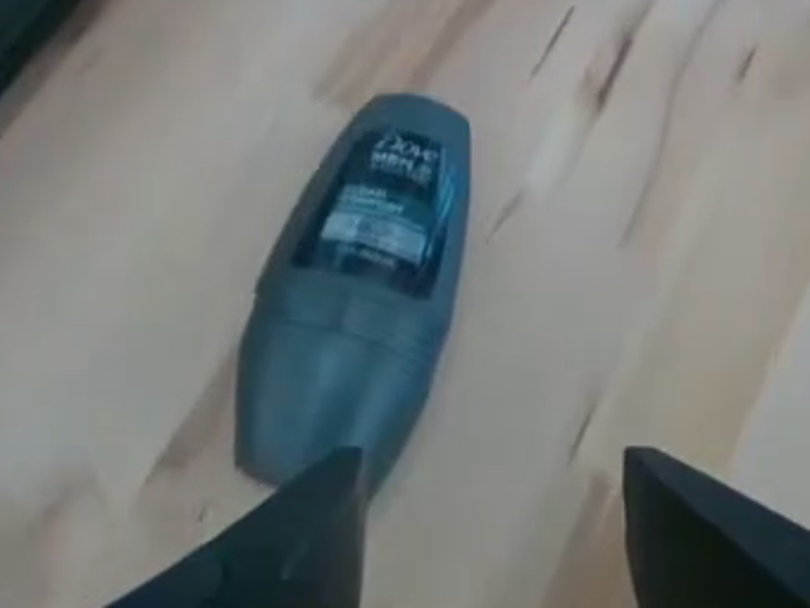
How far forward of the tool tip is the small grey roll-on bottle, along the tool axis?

roughly 67mm

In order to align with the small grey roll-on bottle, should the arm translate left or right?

left

